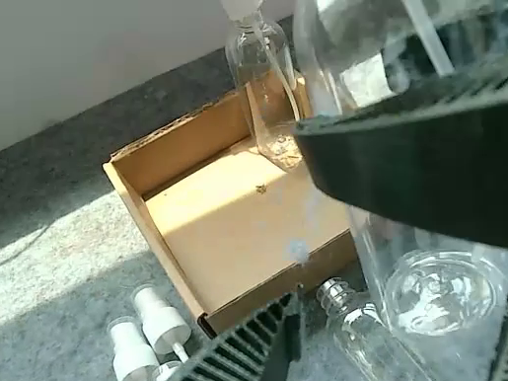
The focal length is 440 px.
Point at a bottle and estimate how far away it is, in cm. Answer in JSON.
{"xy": [257, 48], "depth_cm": 28.3}
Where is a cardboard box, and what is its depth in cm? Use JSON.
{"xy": [227, 221], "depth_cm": 31.3}
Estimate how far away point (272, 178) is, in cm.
33.0
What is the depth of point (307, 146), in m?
0.089
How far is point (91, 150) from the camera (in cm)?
37.9
